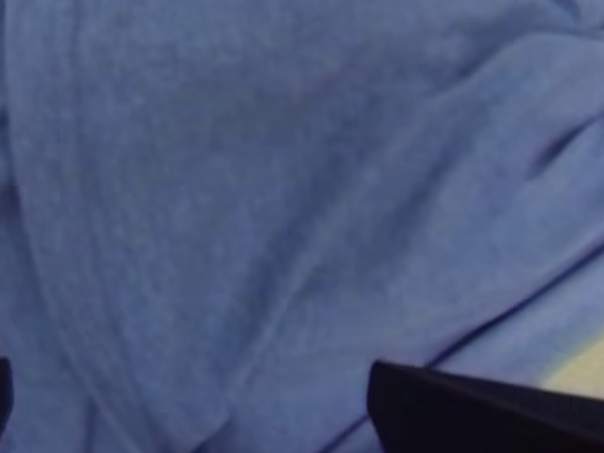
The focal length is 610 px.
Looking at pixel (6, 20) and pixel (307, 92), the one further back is pixel (307, 92).
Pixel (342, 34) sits 21.9cm from the camera.
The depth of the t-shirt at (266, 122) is 21.4cm.
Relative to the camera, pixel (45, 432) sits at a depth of 20.0cm.
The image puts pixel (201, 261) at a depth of 21.4cm.
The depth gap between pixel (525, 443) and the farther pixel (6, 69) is 9.9cm.
